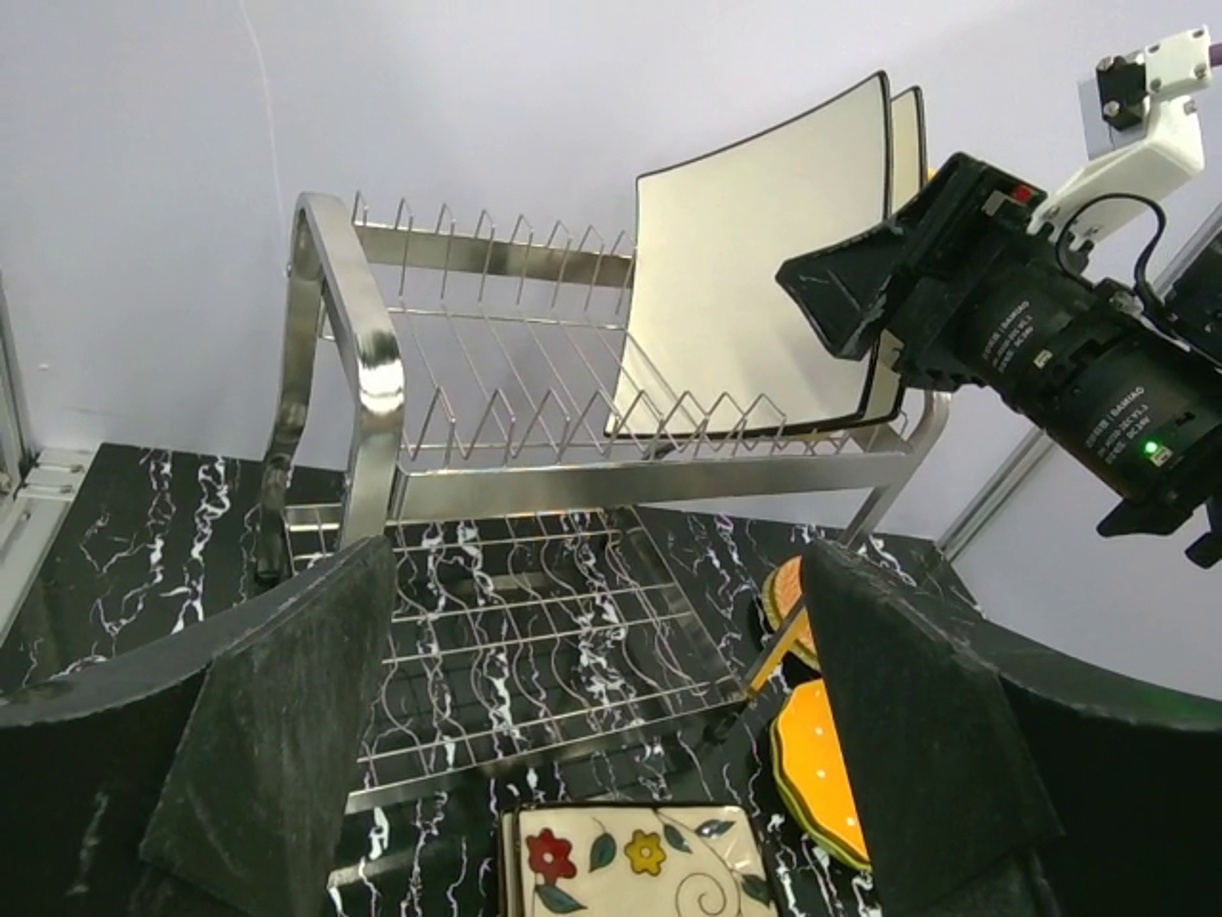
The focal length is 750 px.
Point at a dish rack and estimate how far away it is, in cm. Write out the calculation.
Pixel: (548, 635)
Edge pixels: (567, 754), (629, 240)
Span in pixels = sqrt((629 - 567)^2 + (754 - 240)^2) = 518 px
True span: about 48.2 cm
Distance from the camera = focal length * true span / span in pixels = 750 * 48.2 / 518 = 69.8 cm
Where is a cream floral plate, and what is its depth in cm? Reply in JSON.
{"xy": [642, 860], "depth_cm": 58.8}
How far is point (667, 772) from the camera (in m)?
0.68
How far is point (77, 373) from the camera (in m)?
0.70
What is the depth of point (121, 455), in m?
0.75
